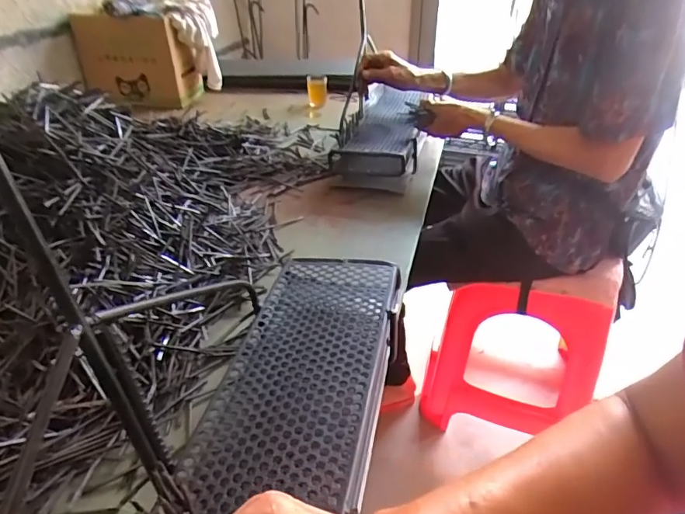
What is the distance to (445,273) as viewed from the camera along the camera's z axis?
0.924 metres

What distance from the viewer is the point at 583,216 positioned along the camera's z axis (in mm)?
873

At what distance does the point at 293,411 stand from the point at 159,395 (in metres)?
0.190

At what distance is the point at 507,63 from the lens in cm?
109.3

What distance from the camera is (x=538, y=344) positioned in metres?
1.419

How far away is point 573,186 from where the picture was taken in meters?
0.828

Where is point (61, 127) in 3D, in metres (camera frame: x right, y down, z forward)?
(-0.390, -0.180, 0.669)

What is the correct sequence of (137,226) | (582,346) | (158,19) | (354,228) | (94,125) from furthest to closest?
(158,19) → (582,346) → (354,228) → (94,125) → (137,226)

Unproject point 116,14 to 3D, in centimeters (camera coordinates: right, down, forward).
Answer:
(-61.4, -65.8, 130.6)

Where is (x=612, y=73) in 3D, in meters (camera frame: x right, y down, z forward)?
(0.427, -0.291, 0.763)

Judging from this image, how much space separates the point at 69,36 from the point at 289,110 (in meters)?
0.666

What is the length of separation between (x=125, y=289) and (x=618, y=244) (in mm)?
844

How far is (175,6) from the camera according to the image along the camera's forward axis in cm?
133.6

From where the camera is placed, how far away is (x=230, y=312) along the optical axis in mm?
647

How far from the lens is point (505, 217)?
92.2cm

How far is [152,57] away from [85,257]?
977 mm

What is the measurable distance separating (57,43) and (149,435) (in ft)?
4.627

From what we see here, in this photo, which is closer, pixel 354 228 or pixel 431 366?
pixel 354 228

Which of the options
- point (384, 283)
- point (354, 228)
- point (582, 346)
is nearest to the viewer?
point (384, 283)

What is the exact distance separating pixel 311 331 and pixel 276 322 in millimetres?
44

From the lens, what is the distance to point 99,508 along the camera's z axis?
0.435m

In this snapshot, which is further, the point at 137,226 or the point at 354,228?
the point at 354,228

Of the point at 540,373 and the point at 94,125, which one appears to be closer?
the point at 94,125
